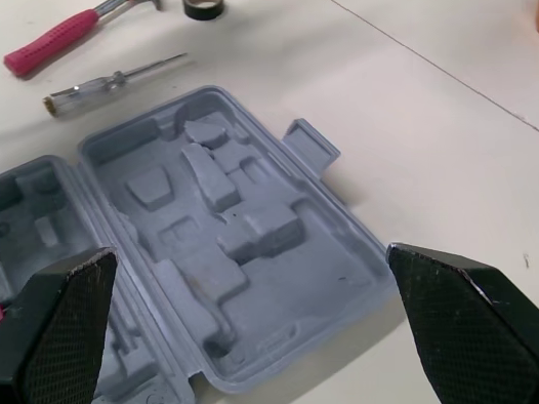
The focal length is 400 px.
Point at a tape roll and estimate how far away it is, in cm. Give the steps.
Pixel: (203, 3)
Edges: (182, 3), (223, 3)
Span in the image = 223 - 182 = 41 px
Real span: about 4.0 cm
Distance = focal length * real span / span in the image = 400 * 4.0 / 41 = 39.0 cm
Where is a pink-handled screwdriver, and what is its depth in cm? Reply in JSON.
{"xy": [30, 56], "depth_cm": 35.3}
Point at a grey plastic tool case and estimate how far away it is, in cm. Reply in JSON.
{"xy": [247, 267], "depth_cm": 23.2}
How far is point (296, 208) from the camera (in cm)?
24.8
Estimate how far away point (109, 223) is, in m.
0.24
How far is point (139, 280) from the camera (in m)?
0.22
